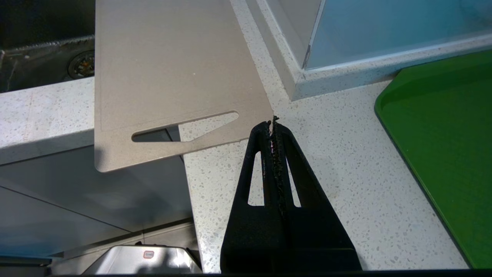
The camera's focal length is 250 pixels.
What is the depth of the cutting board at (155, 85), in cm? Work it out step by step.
True size ≈ 26.2 cm
Edge pixels: (95, 85), (262, 85)
Size in pixels = 262 - 95 = 167 px
Depth = focal length * true size / size in pixels = 250 * 26.2 / 167 = 39.2 cm
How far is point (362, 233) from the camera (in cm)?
28.8
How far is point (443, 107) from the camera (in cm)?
37.5
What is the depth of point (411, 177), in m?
0.32
